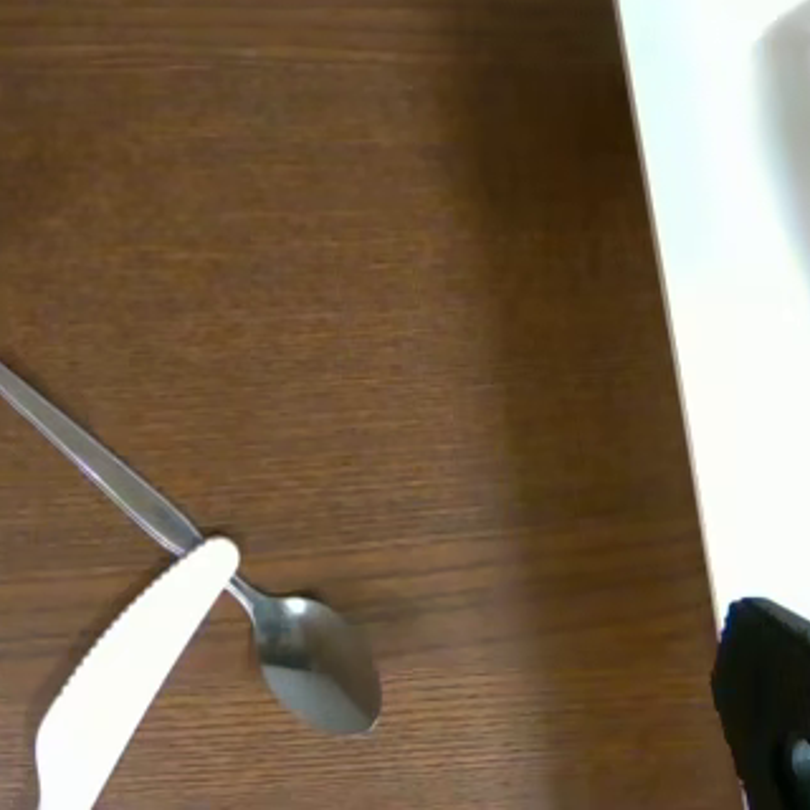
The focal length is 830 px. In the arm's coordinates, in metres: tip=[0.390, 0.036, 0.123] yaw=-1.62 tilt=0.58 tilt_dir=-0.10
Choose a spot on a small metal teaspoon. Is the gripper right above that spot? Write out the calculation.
Small metal teaspoon: at (180, 542)
Spot straight below the gripper: (315, 536)
Gap right in the image ≈ -0.036 m
Gap up in the image ≈ -0.002 m
Image right, in the arm's axes = (cos(yaw), sin(yaw)) = (cos(-1.62), sin(-1.62)) = (-0.049, -0.999)
Image up, in the arm's axes = (-sin(yaw), cos(yaw)) = (0.999, -0.049)
Move = gap right × image right + gap up × image up = -0.036 × (-0.049, -0.999) + (-0.002) × (0.999, -0.049) = (0.000, 0.036) m
New position = tip + move = (0.390, 0.036) + (0.000, 0.036) = (0.390, 0.072) m
Length of the move = √(0.000² + 0.036²) = 0.036 m
Lined up (within 0.02 m)? 0.036 ≥ 0.02, so no
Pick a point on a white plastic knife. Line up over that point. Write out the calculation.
White plastic knife: at (130, 684)
Spot straight below the gripper: (315, 536)
Gap right in the image ≈ -0.049 m
Gap up in the image ≈ -0.038 m
Image right, in the arm's axes = (cos(yaw), sin(yaw)) = (cos(-1.62), sin(-1.62)) = (-0.049, -0.999)
Image up, in the arm's axes = (-sin(yaw), cos(yaw)) = (0.999, -0.049)
Move = gap right × image right + gap up × image up = -0.049 × (-0.049, -0.999) + (-0.038) × (0.999, -0.049) = (-0.036, 0.051) m
New position = tip + move = (0.390, 0.036) + (-0.036, 0.051) = (0.354, 0.087) m
Length of the move = √((-0.036)² + 0.051²) = 0.062 m
Lined up before the move (within 0.02 m)? 0.062 ≥ 0.02, so no
